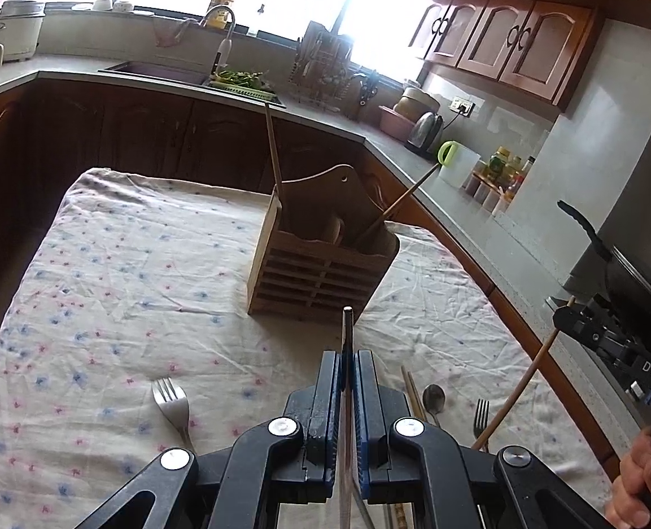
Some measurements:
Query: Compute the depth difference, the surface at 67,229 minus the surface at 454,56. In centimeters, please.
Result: Approximately -92.6 cm.
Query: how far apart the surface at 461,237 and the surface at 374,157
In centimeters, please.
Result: They're about 61.3 cm apart.
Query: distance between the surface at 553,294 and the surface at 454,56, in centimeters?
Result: Approximately 118.5 cm.
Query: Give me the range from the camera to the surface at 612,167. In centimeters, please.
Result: It's about 69.7 cm away.
